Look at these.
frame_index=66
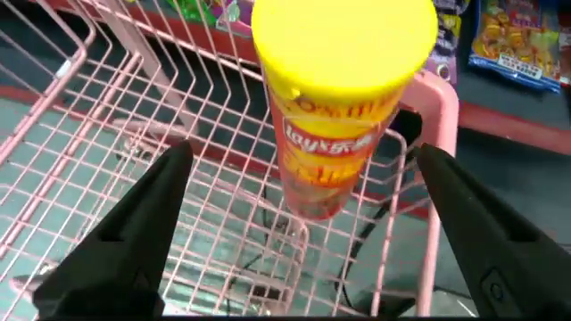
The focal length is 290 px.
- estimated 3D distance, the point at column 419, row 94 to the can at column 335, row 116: 14.2 centimetres.
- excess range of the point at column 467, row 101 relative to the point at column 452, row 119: 25.9 centimetres.
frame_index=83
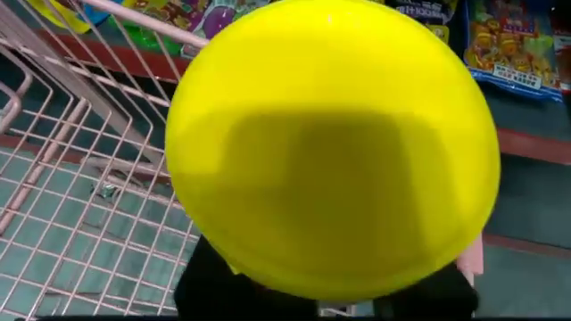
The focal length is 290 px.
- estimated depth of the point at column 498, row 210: 87.7 centimetres.
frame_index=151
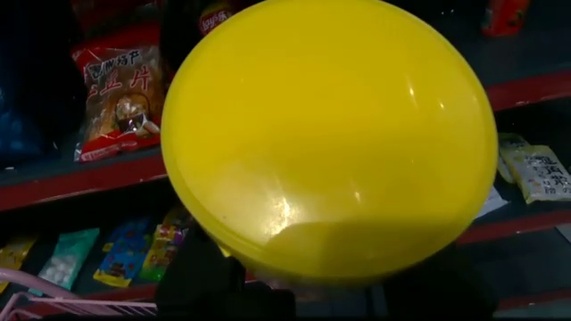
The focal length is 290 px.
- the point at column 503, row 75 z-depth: 43.5 centimetres.
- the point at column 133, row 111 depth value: 49.2 centimetres.
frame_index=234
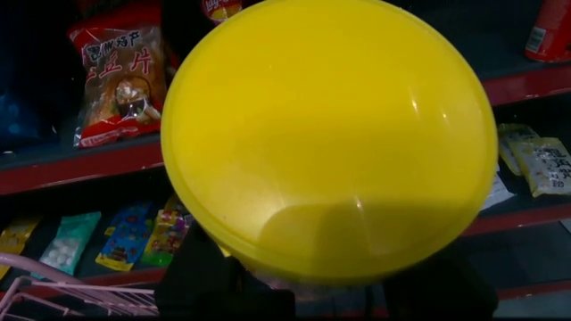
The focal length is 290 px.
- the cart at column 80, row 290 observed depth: 52.5 centimetres.
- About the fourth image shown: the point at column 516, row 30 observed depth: 50.6 centimetres.
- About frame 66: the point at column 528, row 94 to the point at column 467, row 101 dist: 10.7 centimetres.
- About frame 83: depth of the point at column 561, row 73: 47.3 centimetres.
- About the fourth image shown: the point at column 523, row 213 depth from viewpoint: 70.2 centimetres.
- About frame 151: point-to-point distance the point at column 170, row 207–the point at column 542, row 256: 131.9 centimetres.
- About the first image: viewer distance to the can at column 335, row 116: 11.2 centimetres.
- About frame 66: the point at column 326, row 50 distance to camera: 9.9 centimetres.
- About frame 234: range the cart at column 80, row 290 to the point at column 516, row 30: 90.9 centimetres.
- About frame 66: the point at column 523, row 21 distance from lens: 49.1 centimetres.
